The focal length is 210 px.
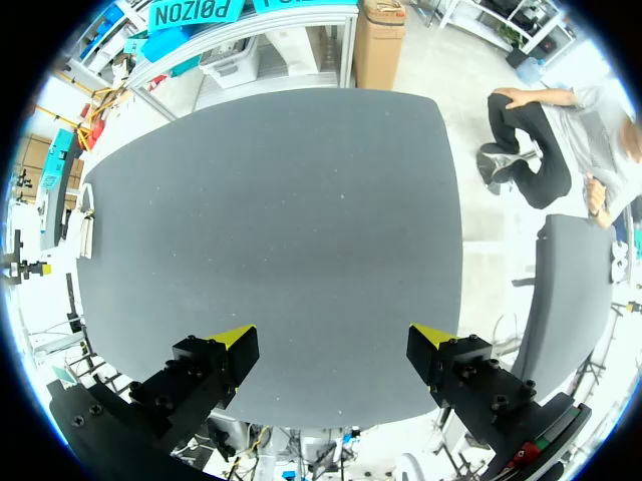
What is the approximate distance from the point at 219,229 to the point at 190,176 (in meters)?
0.14

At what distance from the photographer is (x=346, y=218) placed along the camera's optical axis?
0.33 m

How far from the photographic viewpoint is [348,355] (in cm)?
33.1

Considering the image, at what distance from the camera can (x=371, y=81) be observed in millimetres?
729

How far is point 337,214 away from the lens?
1.084 feet

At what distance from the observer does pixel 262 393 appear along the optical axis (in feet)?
1.08

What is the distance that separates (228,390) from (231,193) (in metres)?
0.33

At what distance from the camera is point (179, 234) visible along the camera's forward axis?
330mm

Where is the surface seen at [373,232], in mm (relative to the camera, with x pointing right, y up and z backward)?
(65, 25, -331)

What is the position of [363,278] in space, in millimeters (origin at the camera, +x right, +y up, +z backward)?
(49, -46, -331)

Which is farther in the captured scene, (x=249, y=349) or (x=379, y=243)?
(x=379, y=243)

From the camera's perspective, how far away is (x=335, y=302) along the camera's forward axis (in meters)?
0.33

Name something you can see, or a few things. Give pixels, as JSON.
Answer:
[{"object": "handbag", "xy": [86, 226]}]

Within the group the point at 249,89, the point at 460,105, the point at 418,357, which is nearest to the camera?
the point at 418,357

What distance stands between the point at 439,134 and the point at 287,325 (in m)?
0.45

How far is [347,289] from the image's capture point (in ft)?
1.08

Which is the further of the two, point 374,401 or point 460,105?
point 460,105

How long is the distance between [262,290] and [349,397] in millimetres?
260
